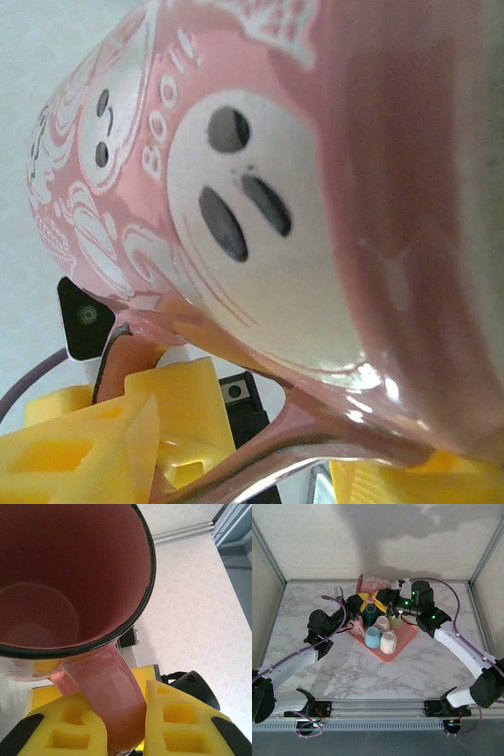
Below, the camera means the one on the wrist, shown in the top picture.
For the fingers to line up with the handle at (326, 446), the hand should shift 1.4 cm to the right.
